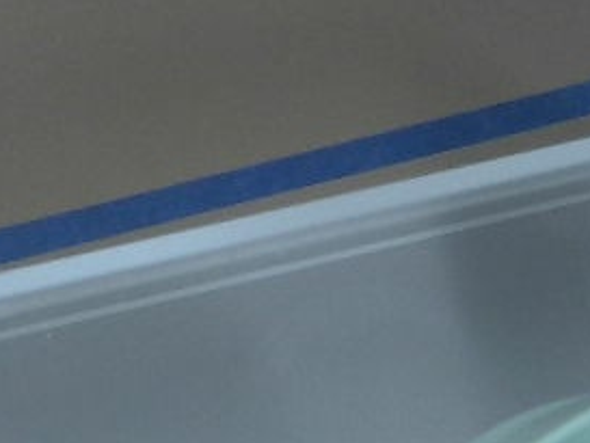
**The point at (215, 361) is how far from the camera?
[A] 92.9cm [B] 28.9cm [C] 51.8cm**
[B]

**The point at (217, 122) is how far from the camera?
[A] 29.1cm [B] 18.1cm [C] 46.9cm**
[A]

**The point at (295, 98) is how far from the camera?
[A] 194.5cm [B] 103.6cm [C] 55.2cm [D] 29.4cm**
[D]

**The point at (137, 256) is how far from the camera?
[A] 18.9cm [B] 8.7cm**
[A]

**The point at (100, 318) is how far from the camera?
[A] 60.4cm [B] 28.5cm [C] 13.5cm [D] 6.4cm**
[B]

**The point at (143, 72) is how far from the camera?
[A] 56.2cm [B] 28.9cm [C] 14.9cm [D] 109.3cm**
[B]

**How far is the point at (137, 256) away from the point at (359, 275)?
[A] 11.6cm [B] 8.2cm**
[A]

